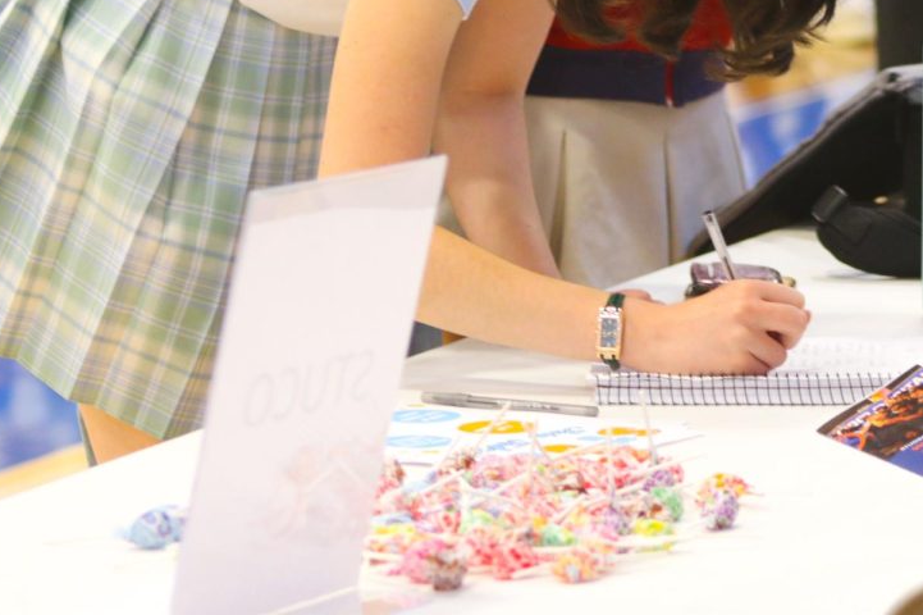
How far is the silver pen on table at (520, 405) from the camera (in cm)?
309.5
